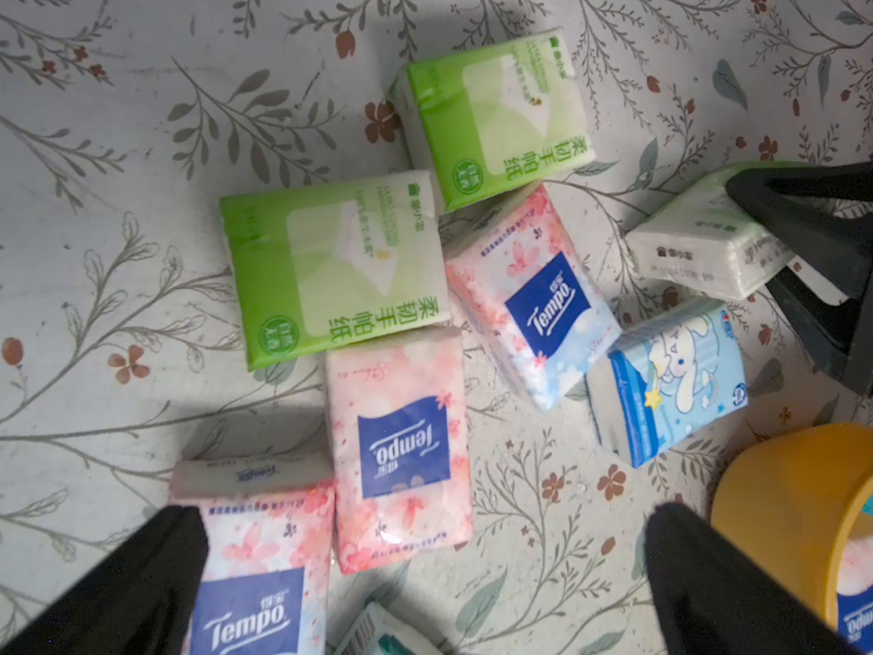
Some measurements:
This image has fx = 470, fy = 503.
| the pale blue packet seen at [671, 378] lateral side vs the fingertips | Right. |
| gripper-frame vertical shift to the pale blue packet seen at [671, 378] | 5 cm down. |
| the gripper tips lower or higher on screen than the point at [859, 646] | Higher. |
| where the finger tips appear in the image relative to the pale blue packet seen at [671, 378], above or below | Below. |
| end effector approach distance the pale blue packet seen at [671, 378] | 11 cm. |
